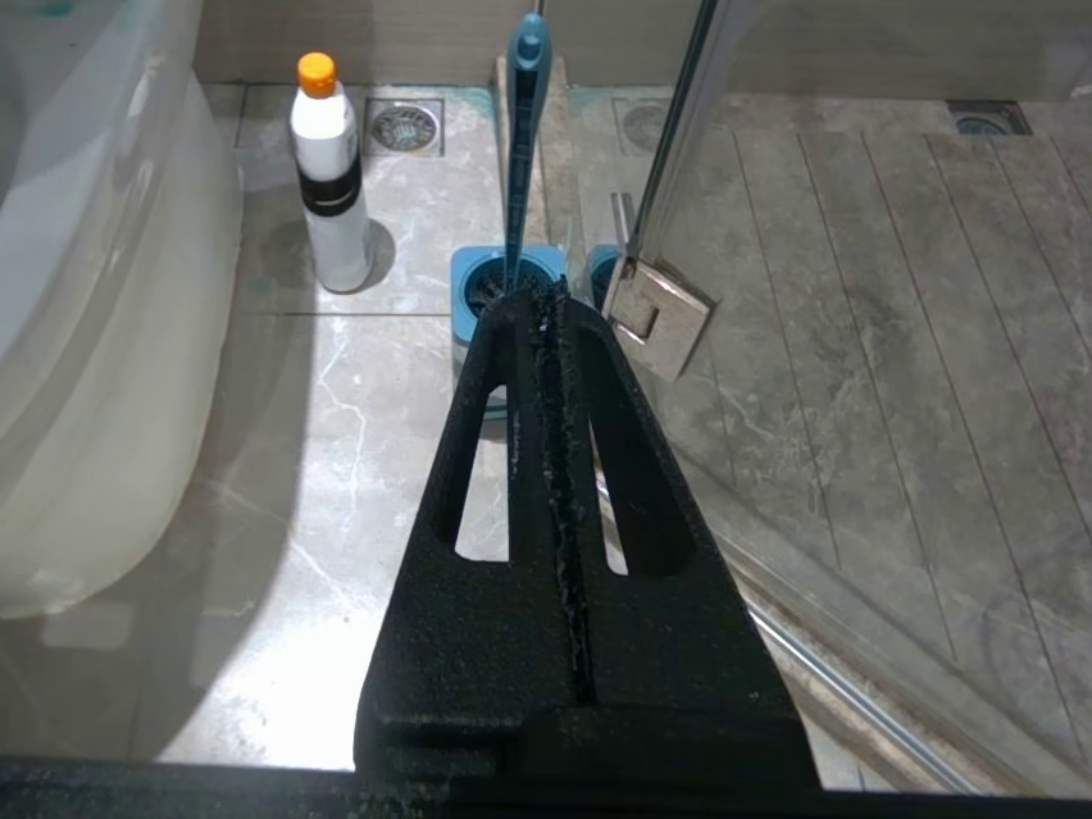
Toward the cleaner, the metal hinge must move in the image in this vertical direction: up.
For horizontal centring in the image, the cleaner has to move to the right.
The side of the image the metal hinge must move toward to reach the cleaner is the left.
